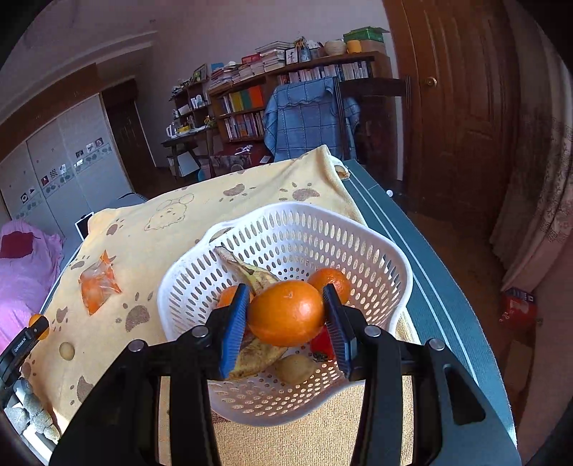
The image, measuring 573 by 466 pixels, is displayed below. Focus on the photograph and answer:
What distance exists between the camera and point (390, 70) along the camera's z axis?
928 millimetres

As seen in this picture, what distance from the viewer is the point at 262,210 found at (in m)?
0.222

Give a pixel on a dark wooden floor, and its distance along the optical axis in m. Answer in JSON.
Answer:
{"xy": [462, 244], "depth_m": 1.067}

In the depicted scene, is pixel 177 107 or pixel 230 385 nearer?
pixel 230 385

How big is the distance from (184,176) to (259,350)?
3.366m

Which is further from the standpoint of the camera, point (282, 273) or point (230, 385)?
point (282, 273)

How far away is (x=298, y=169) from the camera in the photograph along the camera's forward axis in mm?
414

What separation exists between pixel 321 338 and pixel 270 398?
0.060 metres

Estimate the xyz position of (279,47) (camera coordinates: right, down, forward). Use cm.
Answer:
(-2.9, -127.6, 109.3)

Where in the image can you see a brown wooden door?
(462, 118)

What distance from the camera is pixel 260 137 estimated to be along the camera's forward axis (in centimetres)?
178.0

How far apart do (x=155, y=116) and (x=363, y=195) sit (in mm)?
4634

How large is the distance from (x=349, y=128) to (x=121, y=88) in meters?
5.367

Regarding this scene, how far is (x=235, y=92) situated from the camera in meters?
1.675

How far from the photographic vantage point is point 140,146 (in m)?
4.260

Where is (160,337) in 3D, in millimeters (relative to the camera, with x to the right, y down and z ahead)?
(-139, 115, 200)

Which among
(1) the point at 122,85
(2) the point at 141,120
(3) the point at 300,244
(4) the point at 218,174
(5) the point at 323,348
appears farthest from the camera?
(2) the point at 141,120

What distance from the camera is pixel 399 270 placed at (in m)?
0.139

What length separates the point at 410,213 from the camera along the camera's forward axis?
4.643ft
